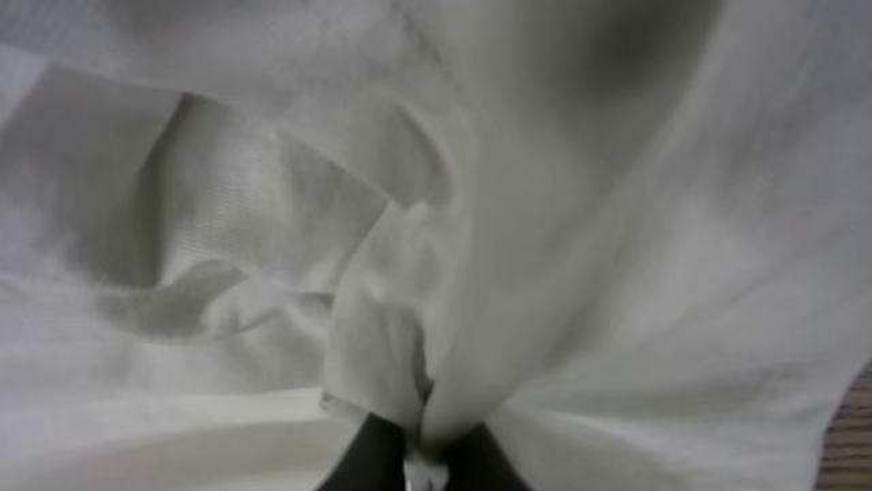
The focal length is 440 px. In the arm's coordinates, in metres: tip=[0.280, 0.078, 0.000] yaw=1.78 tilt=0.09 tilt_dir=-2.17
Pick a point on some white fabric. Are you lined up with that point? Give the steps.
White fabric: at (468, 212)
Spot straight below the gripper: (433, 382)
Gap right in the picture ≈ 0.007 m
Gap up in the picture ≈ 0.041 m
Picture right, in the arm's axes = (cos(yaw), sin(yaw)) = (cos(1.78), sin(1.78)) = (-0.208, 0.978)
Picture up, in the arm's axes = (-sin(yaw), cos(yaw)) = (-0.978, -0.208)
Move = gap right · picture right + gap up · picture up = 0.007 · (-0.208, 0.978) + 0.041 · (-0.978, -0.208) = (-0.042, -0.002) m
Goal = tip + move = (0.280, 0.078) + (-0.042, -0.002) = (0.238, 0.076) m
Length of the move = √((-0.042)² + (-0.002)²) = 0.042 m
Lined up (within 0.02 m)? 0.042 ≥ 0.02, so no
